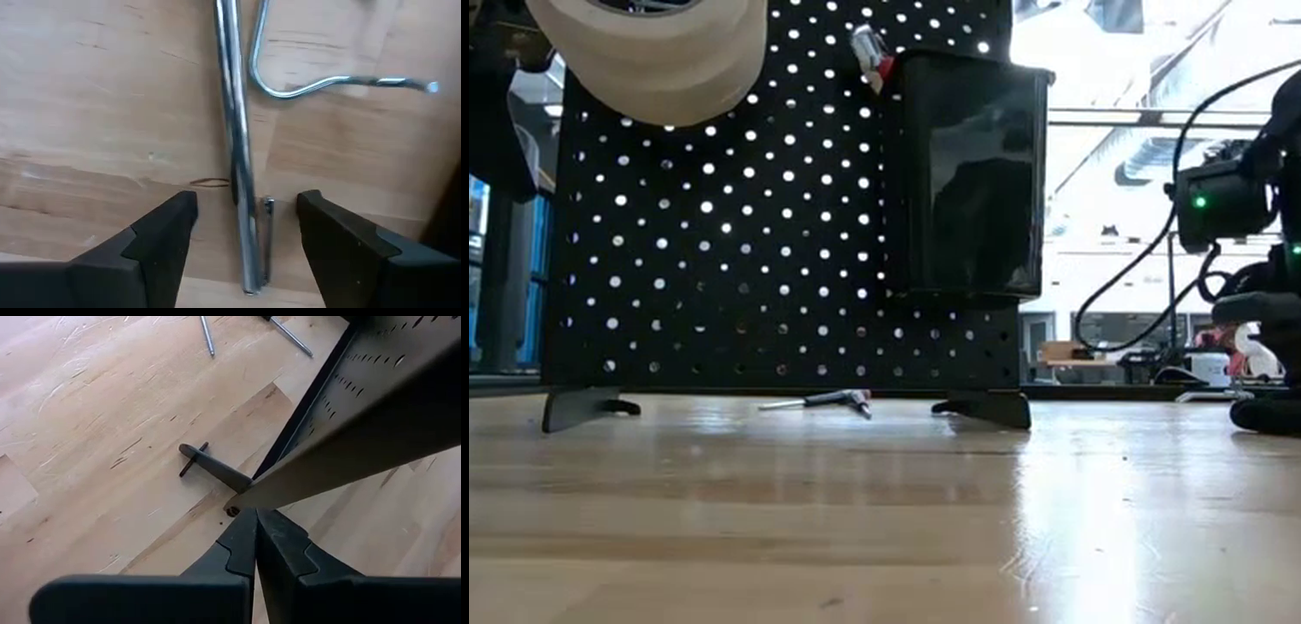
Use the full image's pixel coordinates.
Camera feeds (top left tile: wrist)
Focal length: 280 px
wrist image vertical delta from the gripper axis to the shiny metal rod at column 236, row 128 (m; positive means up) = +0.03
